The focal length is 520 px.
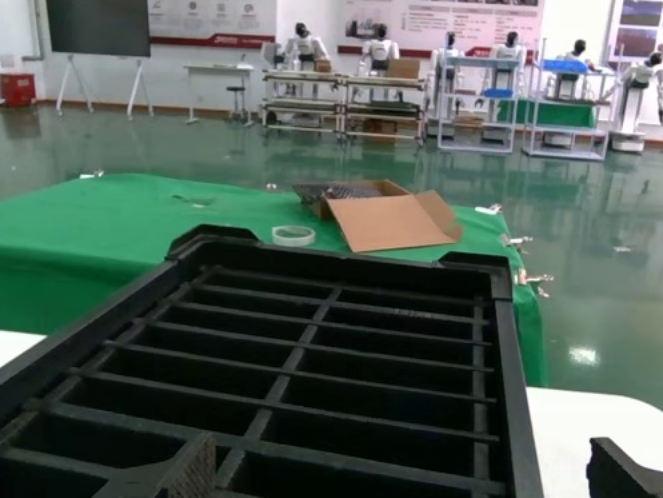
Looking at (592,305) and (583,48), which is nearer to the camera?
(592,305)

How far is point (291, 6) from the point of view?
244.68 inches

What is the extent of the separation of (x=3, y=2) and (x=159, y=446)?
25.401 ft

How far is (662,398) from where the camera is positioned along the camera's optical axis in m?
1.90

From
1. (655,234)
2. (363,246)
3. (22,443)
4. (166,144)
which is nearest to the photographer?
(22,443)

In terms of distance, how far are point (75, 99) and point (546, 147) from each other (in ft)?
19.63

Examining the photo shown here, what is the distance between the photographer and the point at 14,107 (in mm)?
6741

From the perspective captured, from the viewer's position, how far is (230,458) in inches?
11.94

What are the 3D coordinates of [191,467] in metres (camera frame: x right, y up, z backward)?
(-0.034, -0.053, -0.132)

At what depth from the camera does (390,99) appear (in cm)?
582.0

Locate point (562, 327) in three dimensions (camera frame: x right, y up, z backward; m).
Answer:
(1.079, -0.369, -2.382)

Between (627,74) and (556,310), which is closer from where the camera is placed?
(556,310)

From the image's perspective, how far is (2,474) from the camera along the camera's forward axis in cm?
30.5

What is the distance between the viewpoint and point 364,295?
513 mm

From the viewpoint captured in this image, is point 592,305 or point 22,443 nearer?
point 22,443

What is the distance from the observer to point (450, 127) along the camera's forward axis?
19.159 feet

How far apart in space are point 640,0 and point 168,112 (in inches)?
229.35

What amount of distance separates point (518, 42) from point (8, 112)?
6.19 metres

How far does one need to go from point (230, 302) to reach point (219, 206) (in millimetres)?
673

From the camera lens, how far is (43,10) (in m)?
6.57

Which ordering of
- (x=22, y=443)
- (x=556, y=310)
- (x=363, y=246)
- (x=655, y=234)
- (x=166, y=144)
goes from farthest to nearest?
1. (x=166, y=144)
2. (x=655, y=234)
3. (x=556, y=310)
4. (x=363, y=246)
5. (x=22, y=443)

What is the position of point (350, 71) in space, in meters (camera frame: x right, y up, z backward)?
(0.231, 2.147, -6.234)

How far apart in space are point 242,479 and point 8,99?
7.68 m
